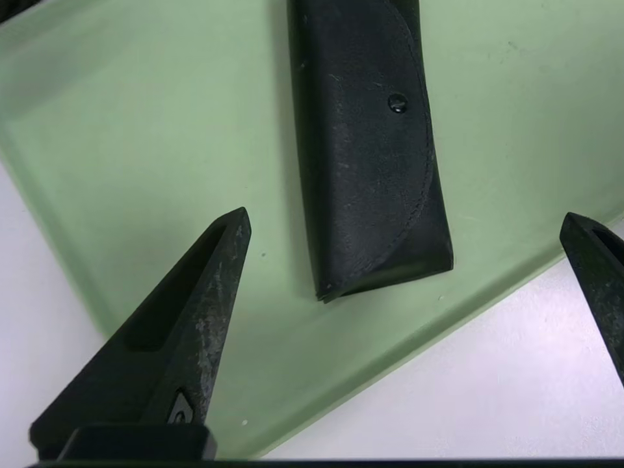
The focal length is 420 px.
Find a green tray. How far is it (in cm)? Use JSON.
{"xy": [119, 162], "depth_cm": 22.9}
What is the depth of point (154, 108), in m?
0.232
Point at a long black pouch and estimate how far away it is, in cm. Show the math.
Pixel: (365, 143)
Endpoints: (298, 153), (432, 134)
Size in the image = sqrt((432 - 298)**2 + (153 - 134)**2) = 135 px
Physical size ~ 6.5 cm
Depth = focal length * physical size / size in the image = 420 * 6.5 / 135 = 20.2 cm
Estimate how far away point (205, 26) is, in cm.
23.8
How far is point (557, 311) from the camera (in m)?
0.226
